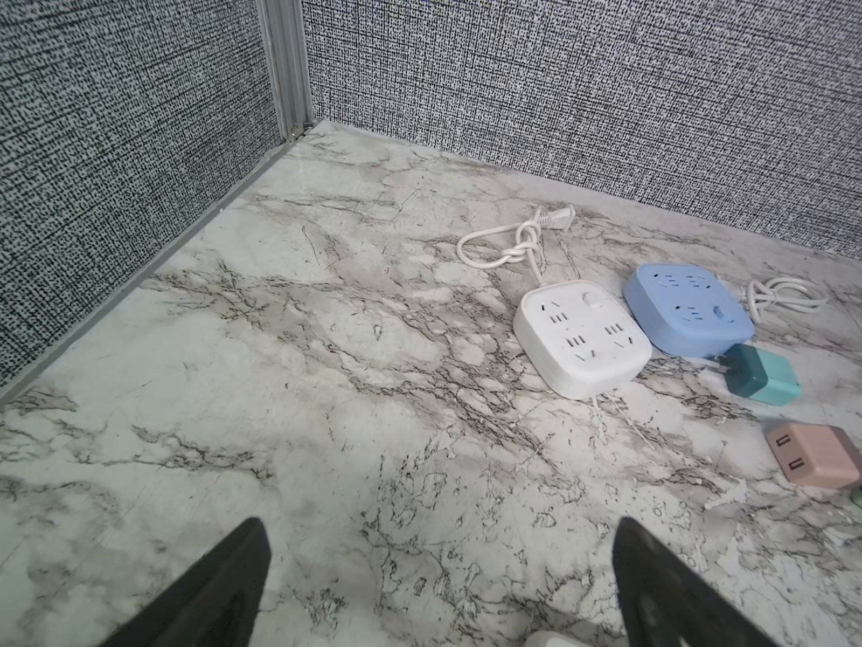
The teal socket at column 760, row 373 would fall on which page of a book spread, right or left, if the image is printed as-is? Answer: Right.
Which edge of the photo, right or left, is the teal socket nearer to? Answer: Right.
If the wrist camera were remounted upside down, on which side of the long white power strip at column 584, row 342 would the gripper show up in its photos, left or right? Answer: Right.
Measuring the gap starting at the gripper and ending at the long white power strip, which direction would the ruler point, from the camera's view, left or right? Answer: Right.
